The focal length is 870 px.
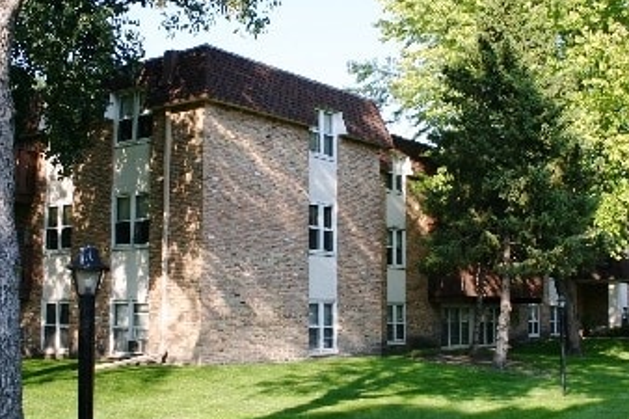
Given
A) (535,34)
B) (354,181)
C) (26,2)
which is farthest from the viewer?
(354,181)

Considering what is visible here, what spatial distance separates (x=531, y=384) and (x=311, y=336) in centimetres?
915

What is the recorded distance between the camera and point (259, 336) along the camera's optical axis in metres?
26.5

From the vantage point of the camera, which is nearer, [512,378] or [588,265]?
[512,378]

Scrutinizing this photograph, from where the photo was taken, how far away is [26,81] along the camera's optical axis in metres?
21.7

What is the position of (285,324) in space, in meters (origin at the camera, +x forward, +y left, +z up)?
(27.57, 0.91, -3.67)

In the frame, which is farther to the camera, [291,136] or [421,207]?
[421,207]

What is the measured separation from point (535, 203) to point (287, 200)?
7.83 meters

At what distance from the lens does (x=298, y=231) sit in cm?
2848

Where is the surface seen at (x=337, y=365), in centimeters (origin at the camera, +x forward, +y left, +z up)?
(2554, -69, -461)

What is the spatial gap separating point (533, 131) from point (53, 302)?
16770 mm

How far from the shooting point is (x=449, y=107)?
29.3 metres

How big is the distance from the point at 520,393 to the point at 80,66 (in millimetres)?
13086

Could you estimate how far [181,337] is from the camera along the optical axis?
82.4 ft

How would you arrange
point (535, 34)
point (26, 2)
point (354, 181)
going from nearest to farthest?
point (26, 2)
point (535, 34)
point (354, 181)

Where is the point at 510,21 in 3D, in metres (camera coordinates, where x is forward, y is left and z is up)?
(25.80, -5.87, 5.61)

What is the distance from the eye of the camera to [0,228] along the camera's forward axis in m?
9.68

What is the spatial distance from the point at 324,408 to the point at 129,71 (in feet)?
36.9

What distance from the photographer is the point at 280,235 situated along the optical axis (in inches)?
1091

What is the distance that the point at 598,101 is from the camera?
95.4 feet

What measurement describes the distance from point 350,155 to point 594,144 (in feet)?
27.8

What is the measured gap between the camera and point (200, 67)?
25.8m
